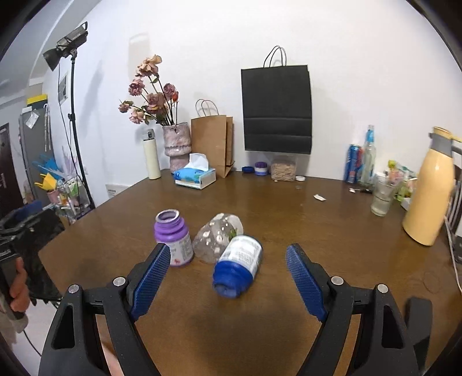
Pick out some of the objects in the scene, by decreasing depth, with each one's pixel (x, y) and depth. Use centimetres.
1. pink marble vase: [177, 141]; 75.9 cm
2. brown paper bag: [212, 136]; 73.1 cm
3. white tumbler bottle: [149, 143]; 72.5 cm
4. blue tissue pack: [196, 178]; 63.1 cm
5. blue drink can: [353, 161]; 58.7 cm
6. clear glass bottle: [369, 154]; 54.7 cm
7. black paper bag: [277, 103]; 53.9 cm
8. purple plastic jar: [170, 229]; 28.5 cm

